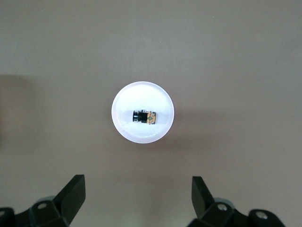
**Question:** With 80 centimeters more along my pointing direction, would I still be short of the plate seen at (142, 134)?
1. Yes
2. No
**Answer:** 2

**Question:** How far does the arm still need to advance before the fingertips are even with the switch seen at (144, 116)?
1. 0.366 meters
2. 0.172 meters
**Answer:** 1

